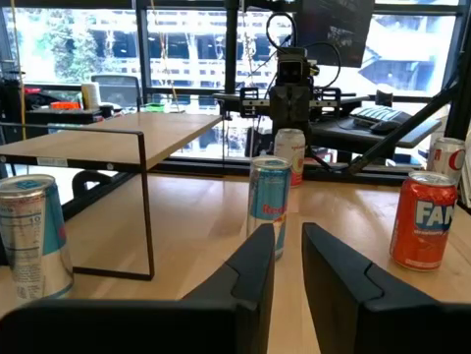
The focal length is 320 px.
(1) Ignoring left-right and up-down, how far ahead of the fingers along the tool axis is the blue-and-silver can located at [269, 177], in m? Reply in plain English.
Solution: Projected onto the approach axis, the distance from the fingertips to the blue-and-silver can located at [269, 177] comes to 0.261 m.
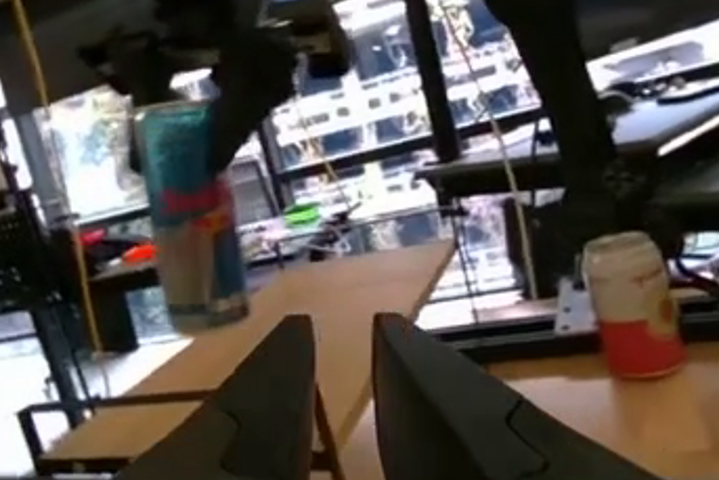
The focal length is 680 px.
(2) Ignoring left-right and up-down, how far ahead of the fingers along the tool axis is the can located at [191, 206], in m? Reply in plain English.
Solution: Projected onto the approach axis, the distance from the fingertips to the can located at [191, 206] comes to 0.270 m.
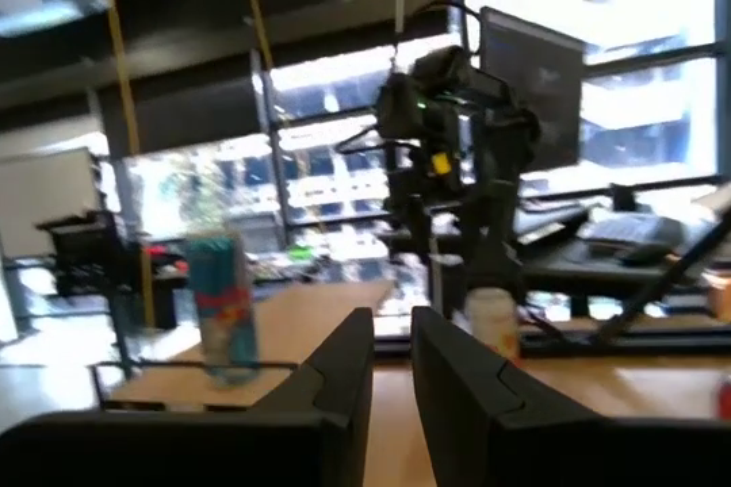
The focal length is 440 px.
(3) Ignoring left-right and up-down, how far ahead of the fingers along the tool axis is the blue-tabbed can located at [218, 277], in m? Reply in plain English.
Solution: Projected onto the approach axis, the distance from the fingertips to the blue-tabbed can located at [218, 277] comes to 0.232 m.
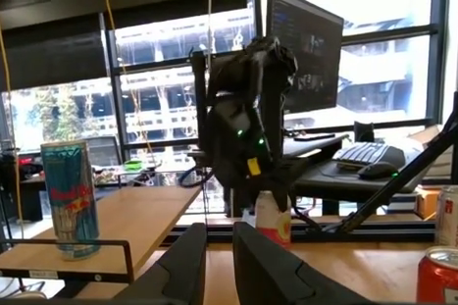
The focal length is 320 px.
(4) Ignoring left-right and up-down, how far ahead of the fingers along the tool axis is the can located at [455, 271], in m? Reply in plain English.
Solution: Projected onto the approach axis, the distance from the fingertips to the can located at [455, 271] comes to 0.174 m.
